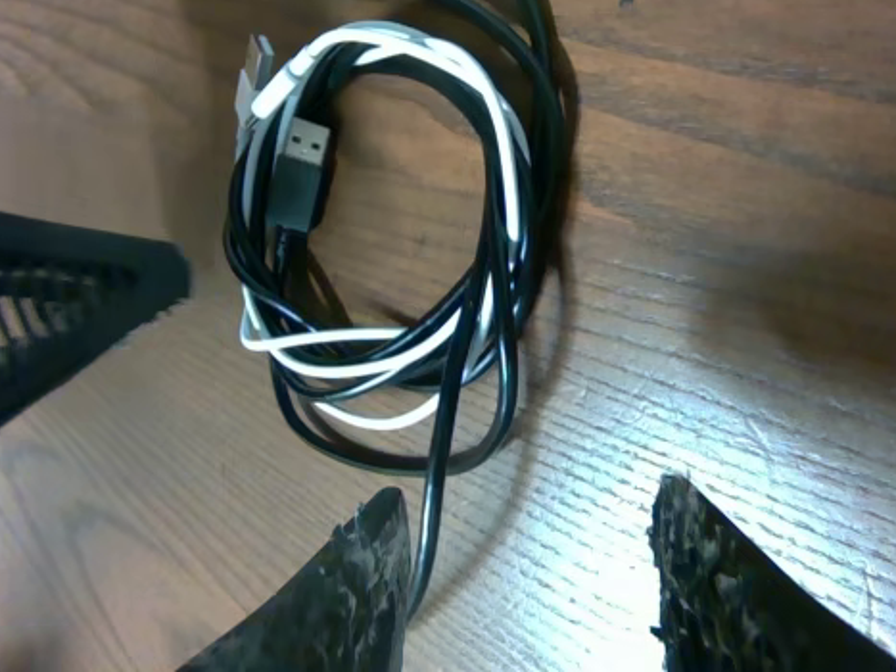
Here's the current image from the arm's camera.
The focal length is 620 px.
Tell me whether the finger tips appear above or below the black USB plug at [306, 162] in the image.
below

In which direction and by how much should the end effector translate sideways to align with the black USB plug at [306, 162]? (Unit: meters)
left 0.064

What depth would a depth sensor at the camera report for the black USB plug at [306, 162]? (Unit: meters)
0.188

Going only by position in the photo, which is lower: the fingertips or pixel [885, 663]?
pixel [885, 663]

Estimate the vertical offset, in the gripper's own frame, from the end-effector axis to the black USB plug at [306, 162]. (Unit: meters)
up 0.038

